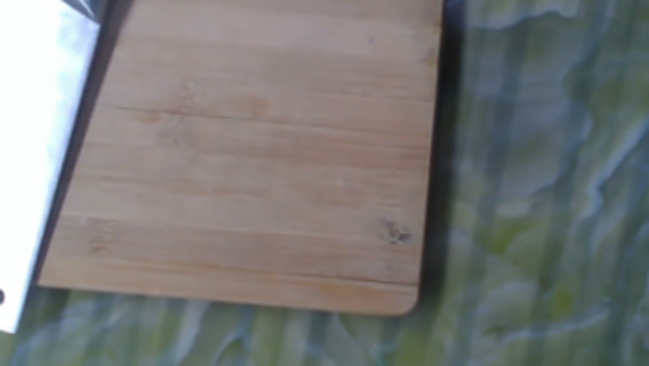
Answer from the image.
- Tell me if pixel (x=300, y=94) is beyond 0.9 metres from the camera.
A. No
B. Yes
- A.
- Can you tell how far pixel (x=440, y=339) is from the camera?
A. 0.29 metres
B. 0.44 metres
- B.
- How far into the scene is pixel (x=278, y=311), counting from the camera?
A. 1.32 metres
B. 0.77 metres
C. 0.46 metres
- C.
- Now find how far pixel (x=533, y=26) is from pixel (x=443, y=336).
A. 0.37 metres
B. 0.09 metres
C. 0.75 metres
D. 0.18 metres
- D.
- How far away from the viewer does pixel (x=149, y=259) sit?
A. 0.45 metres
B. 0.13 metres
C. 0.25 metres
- A.
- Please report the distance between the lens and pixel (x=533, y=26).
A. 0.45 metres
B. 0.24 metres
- A.
